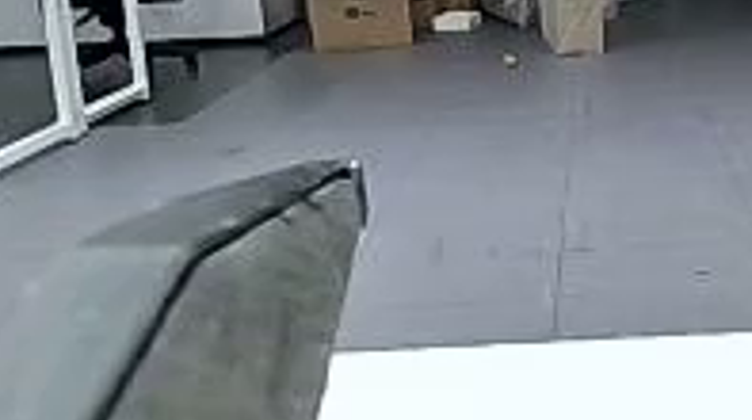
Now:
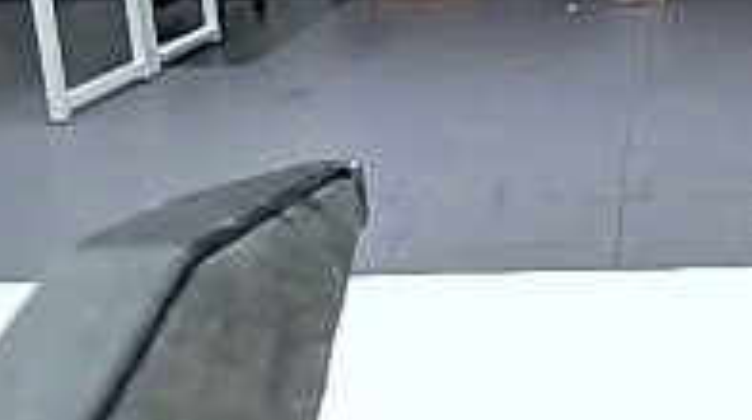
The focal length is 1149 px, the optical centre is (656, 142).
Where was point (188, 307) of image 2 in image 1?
on the gripper
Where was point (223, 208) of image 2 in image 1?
on the gripper
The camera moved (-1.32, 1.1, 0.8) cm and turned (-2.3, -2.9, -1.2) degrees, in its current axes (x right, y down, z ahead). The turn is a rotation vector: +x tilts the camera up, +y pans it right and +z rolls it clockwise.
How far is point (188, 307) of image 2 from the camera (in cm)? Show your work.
In image 1: it moves with the camera, so can't triangulate
Depth ≈ 6.5 cm
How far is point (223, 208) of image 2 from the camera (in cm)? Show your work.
In image 1: it moves with the camera, so can't triangulate
Depth ≈ 7.5 cm
